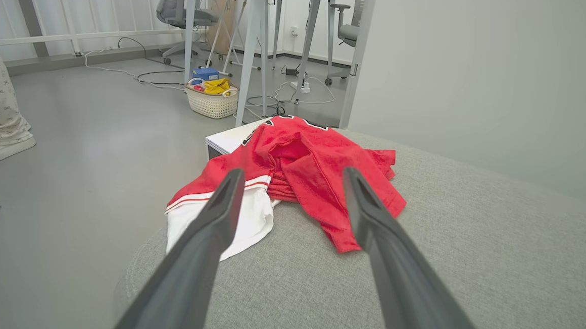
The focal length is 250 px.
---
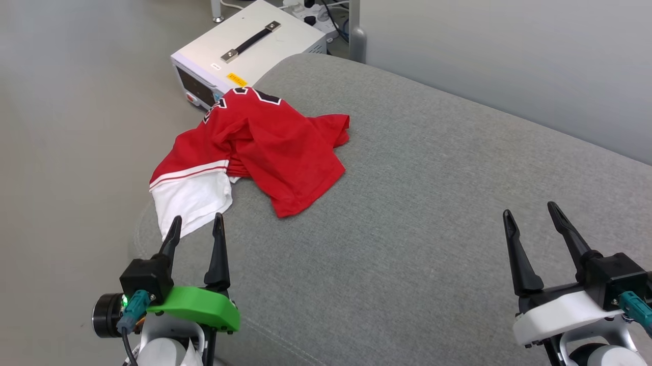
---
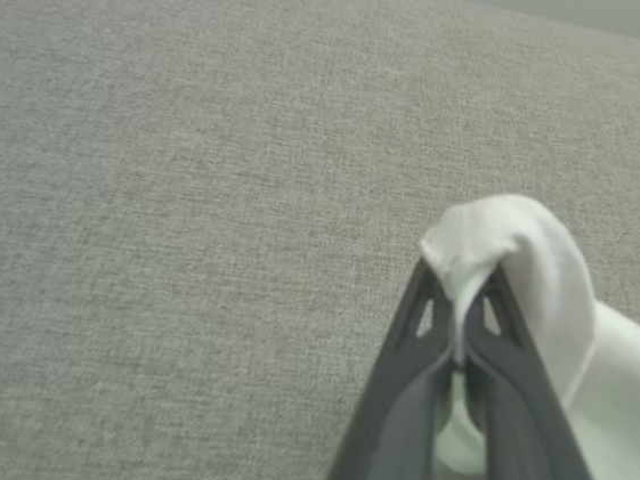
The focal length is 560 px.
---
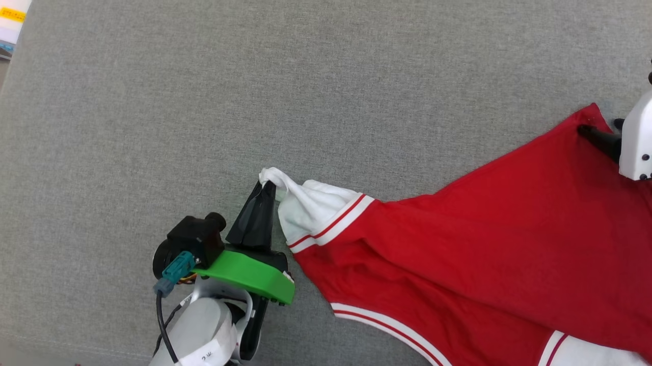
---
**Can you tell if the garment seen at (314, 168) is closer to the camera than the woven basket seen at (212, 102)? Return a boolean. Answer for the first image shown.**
true

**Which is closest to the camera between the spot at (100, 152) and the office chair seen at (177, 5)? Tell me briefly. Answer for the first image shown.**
That would be the spot at (100, 152).

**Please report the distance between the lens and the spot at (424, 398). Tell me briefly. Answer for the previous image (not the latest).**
Around 7.0 centimeters.

